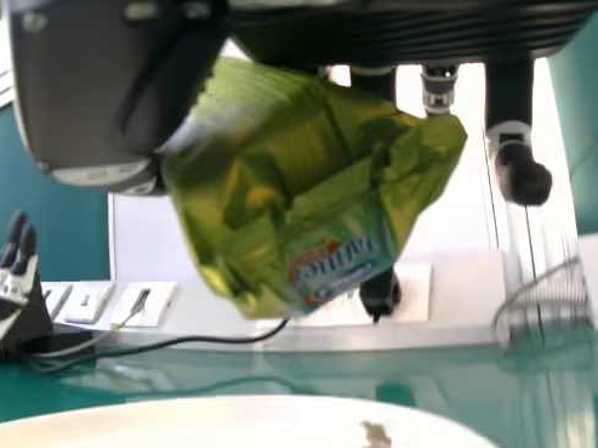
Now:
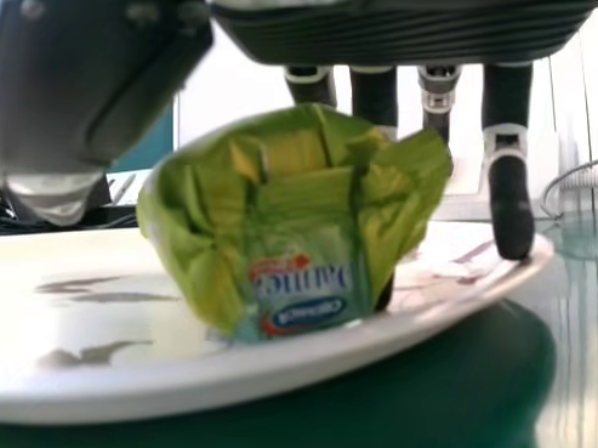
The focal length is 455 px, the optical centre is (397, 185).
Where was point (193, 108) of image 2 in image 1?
[130, 222]
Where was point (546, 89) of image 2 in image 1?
[487, 208]
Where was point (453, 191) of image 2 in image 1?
[404, 321]
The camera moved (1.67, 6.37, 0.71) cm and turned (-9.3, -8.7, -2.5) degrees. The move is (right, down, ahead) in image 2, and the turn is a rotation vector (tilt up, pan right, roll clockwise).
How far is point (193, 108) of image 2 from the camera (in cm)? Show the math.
Same point in image 1: (130, 222)
Lens distortion: too large to triangulate
Depth by eye ≈ 78.7 cm
